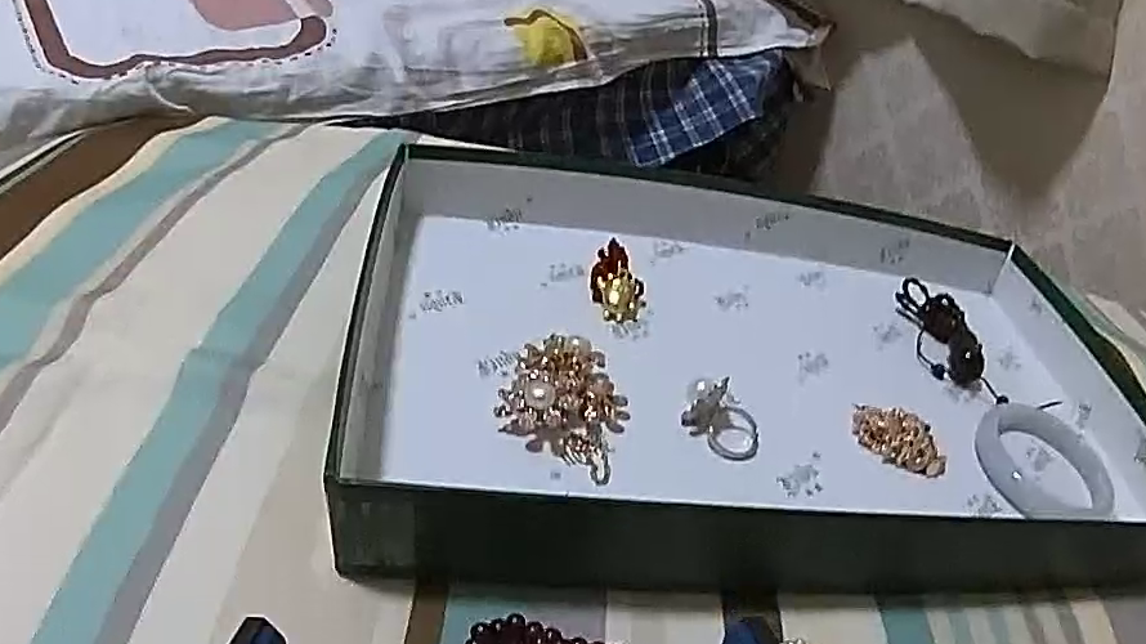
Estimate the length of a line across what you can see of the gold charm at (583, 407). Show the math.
Actual span ≈ 4.0 cm
Endpoints: (514, 372), (623, 428)
Span in pixels = √((623 - 514)² + (428 - 372)²) = 123 px
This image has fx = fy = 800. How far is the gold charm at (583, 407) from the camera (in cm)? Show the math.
Distance from the camera = focal length · actual span / span in pixels = 800 · 4.0 / 123 = 26.0 cm
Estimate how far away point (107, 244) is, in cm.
30.5
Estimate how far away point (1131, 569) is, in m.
0.219
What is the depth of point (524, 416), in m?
0.244
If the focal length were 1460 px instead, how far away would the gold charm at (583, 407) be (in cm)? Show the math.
Distance from the camera = focal length · actual span / span in pixels = 1460 · 4.0 / 123 = 47.5 cm
